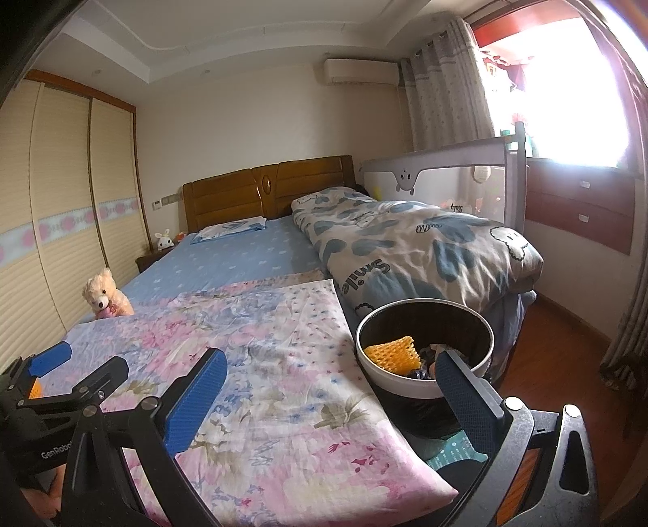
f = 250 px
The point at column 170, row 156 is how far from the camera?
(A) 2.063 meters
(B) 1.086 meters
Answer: (A)
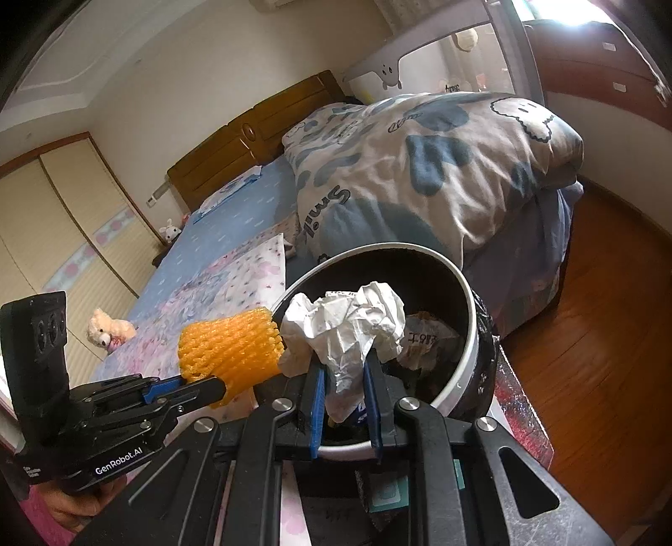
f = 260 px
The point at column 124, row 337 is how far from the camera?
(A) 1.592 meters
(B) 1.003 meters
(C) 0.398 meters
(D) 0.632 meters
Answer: (D)
